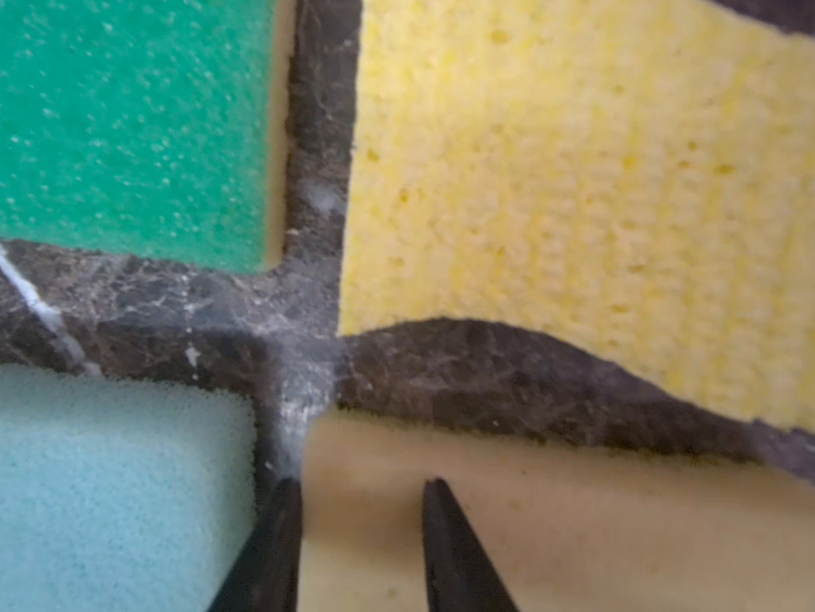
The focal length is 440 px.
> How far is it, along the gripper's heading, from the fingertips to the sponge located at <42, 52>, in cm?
About 3.9 cm along the axis.
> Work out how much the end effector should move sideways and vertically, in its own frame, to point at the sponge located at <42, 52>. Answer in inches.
Shift 2.7 in to the left and 3.2 in up.
